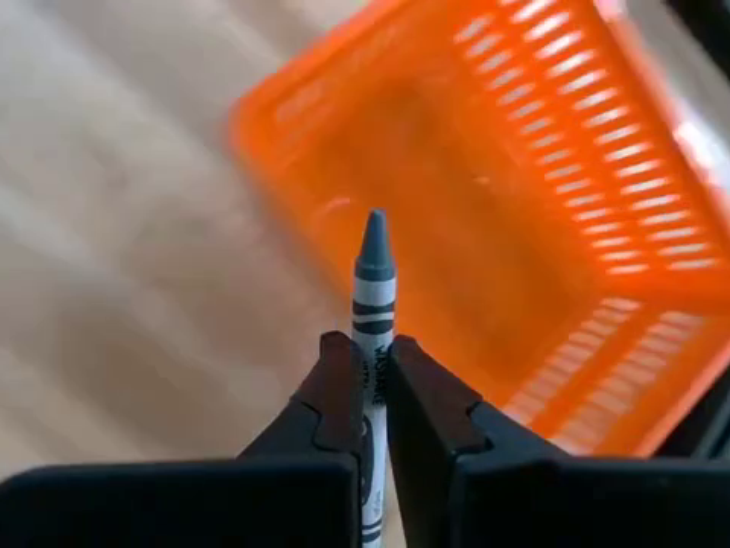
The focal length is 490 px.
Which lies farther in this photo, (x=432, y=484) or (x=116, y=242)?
(x=116, y=242)

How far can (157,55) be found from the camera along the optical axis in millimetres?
157

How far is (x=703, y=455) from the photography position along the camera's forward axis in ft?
0.73

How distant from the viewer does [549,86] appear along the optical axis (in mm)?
173

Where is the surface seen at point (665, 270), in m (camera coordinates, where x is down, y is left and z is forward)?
(-0.001, -0.113, 0.192)

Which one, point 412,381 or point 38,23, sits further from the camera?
point 38,23

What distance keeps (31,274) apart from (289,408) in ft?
0.40

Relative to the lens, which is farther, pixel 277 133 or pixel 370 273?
pixel 277 133

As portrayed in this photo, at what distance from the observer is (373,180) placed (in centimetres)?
18.1

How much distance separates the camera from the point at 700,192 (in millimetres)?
163

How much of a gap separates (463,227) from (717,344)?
0.09 metres

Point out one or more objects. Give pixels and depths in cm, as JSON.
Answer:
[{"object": "orange tray", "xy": [630, 289], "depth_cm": 20.7}, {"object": "grey crayon", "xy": [370, 289], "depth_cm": 9.5}]

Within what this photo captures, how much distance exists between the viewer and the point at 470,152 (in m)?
0.19

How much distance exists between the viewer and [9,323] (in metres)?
0.14

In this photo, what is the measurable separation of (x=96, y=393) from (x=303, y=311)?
73 mm

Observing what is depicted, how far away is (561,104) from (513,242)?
0.06 meters

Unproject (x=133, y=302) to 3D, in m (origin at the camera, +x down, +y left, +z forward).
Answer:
(0.009, 0.076, 0.157)

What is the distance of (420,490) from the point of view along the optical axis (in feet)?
0.24
